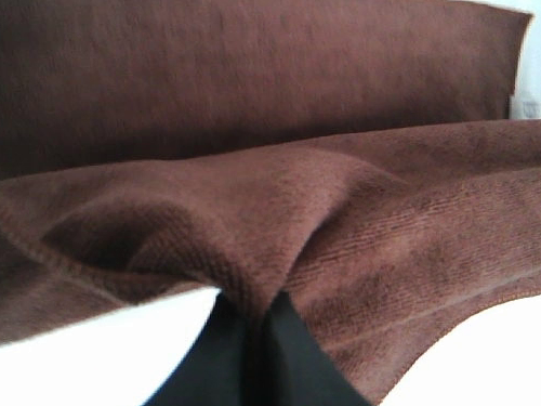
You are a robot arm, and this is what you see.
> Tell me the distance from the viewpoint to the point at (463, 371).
about 36.1 centimetres
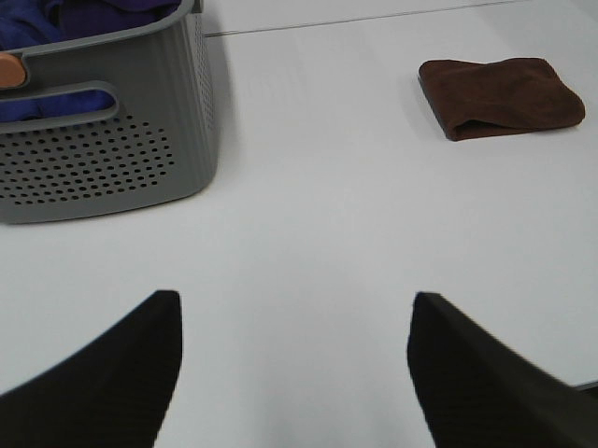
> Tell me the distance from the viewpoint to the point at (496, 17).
about 70.9 centimetres
